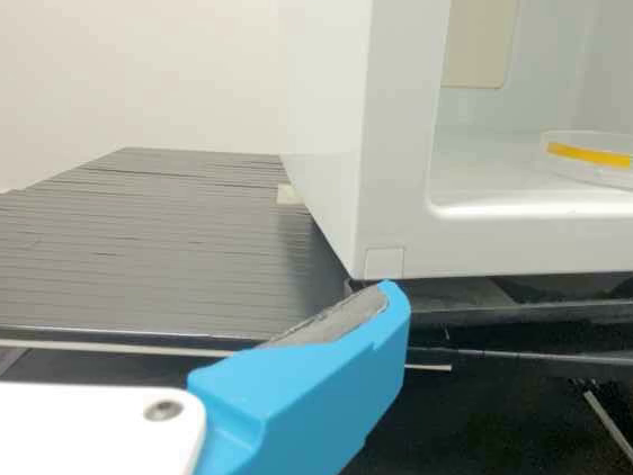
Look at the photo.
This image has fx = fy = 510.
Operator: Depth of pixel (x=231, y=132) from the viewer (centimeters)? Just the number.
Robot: 87
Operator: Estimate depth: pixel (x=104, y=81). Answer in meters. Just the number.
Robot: 0.85
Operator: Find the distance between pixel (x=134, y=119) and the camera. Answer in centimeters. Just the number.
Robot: 87
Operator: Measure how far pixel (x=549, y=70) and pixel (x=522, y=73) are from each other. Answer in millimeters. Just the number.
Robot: 26
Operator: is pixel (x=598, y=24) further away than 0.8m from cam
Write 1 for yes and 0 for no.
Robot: 0
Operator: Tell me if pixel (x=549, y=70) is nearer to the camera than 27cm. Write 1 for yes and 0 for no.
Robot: 0
